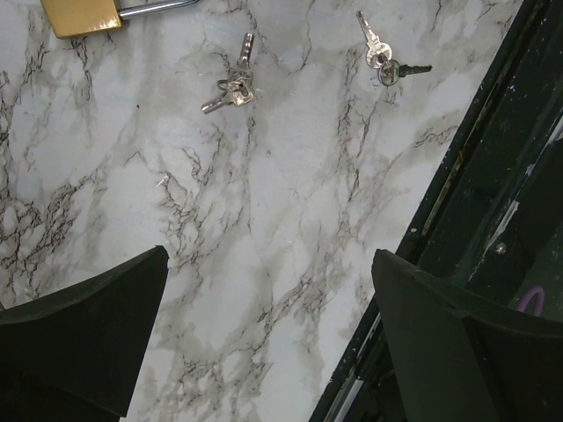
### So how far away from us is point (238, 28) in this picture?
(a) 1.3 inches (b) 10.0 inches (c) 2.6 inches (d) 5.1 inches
b

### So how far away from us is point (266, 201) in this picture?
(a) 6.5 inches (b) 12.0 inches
b

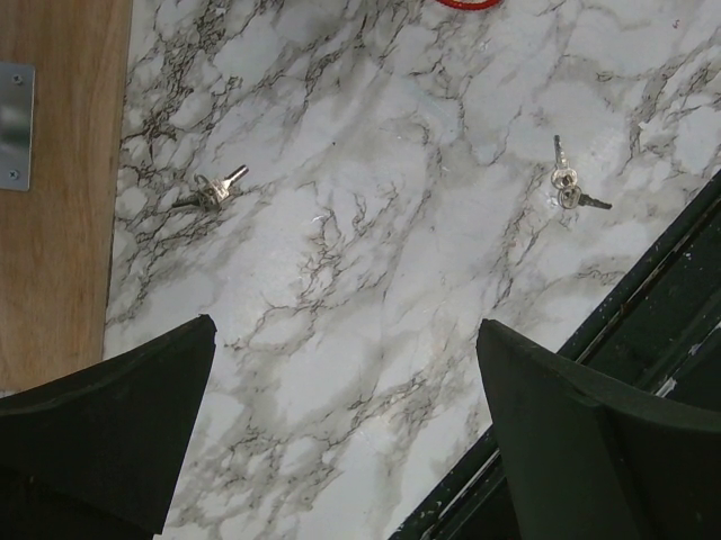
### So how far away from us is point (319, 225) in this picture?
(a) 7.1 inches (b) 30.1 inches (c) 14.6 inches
c

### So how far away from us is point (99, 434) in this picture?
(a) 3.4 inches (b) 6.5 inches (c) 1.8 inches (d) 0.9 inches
a

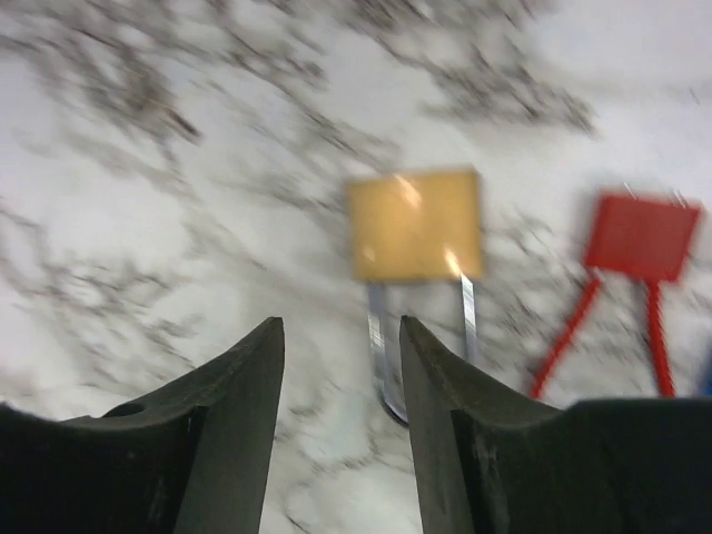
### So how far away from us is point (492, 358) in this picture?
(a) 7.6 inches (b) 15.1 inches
a

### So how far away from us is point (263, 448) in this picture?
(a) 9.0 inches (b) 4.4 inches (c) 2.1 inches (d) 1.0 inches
b

